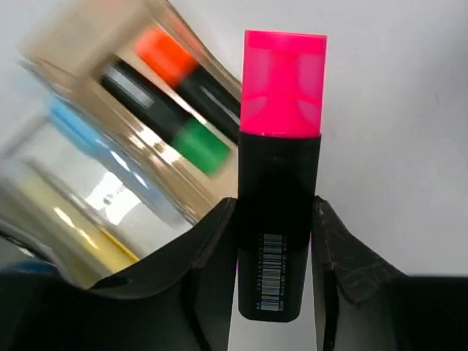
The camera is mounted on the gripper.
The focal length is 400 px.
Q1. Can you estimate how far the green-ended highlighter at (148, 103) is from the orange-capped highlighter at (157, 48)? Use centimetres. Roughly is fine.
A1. 4 centimetres

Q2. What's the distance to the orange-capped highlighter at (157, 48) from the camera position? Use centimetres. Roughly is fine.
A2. 29 centimetres

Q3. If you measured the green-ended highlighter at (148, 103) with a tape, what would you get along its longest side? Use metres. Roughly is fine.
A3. 0.11 metres

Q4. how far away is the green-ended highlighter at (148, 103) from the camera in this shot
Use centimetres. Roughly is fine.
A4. 29 centimetres

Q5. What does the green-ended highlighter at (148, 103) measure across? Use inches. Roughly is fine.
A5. 1 inch

